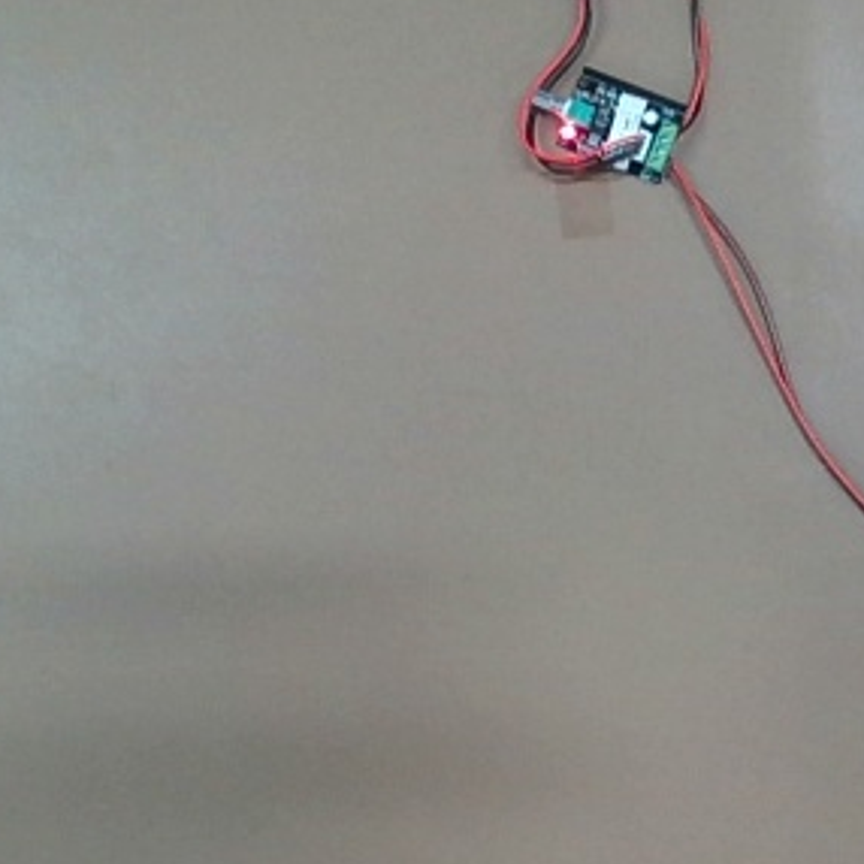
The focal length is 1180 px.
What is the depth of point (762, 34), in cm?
50.7
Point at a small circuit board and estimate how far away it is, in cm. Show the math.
Location: (617, 119)
Edge pixels: (564, 105), (671, 146)
Apparent size = √((671 - 564)² + (146 - 105)²) = 115 px
Actual size ≈ 5.0 cm
Distance = focal length · actual size / apparent size = 1180 · 5.0 / 115 = 51.3 cm
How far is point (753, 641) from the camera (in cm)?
54.8
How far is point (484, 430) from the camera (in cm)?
53.8
